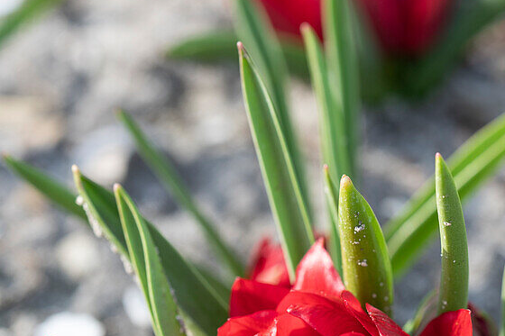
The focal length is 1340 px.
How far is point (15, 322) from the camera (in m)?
0.360
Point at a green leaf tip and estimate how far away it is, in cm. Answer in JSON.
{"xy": [363, 249], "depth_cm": 26.1}
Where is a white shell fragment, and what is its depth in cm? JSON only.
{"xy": [68, 335], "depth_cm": 35.4}
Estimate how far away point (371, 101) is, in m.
0.416
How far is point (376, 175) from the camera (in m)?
0.407
